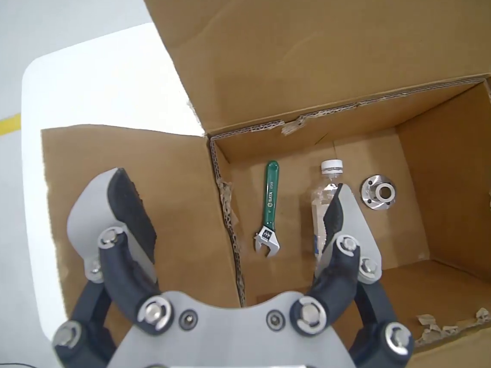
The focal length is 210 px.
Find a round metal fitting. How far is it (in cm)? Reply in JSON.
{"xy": [377, 190], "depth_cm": 31.6}
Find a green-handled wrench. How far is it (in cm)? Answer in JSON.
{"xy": [265, 237], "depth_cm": 32.4}
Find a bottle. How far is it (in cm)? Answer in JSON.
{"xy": [332, 168], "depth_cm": 30.4}
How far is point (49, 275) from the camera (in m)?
0.363
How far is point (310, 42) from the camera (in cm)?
12.7
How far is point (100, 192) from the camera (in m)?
0.086
